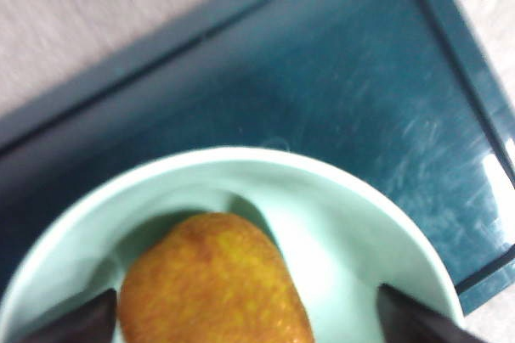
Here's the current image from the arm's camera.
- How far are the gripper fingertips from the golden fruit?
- ~1.5 cm
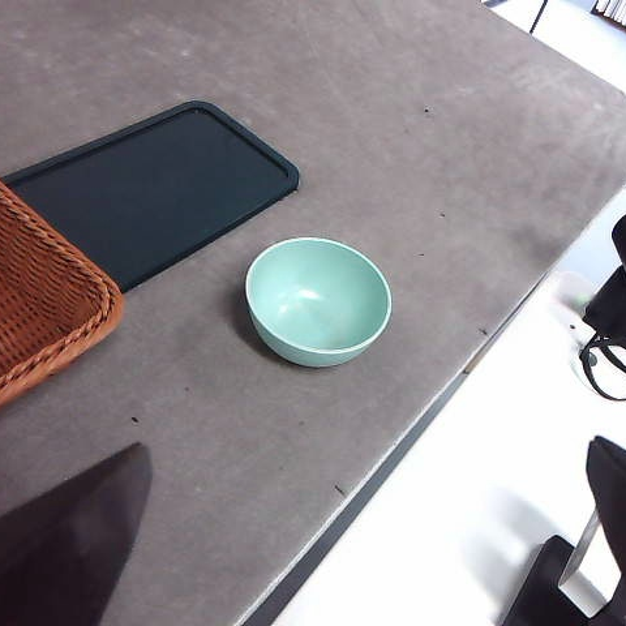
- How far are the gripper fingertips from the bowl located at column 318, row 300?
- ~41.9 cm
